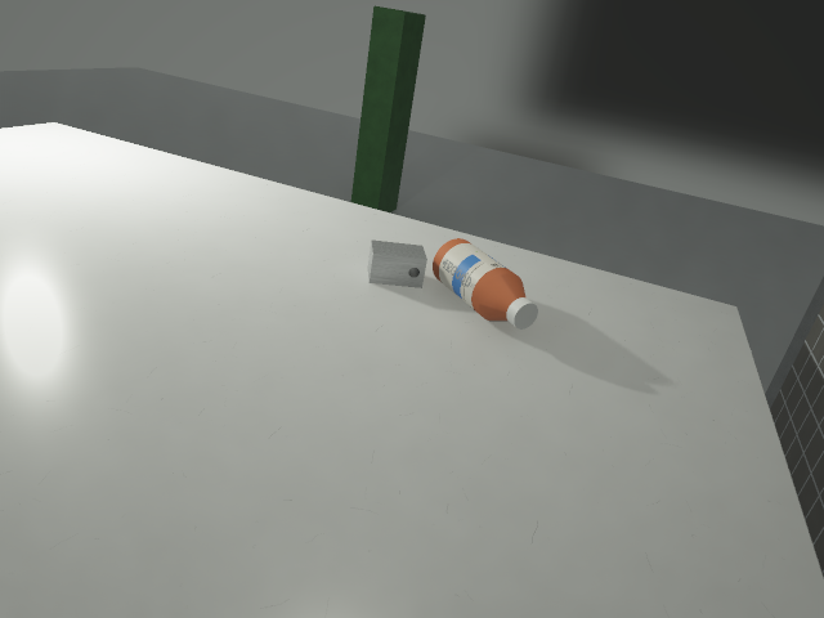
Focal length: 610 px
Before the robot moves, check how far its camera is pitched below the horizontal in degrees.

26

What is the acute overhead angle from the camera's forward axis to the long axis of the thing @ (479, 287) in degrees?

33

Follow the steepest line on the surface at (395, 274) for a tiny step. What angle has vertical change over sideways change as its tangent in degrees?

90

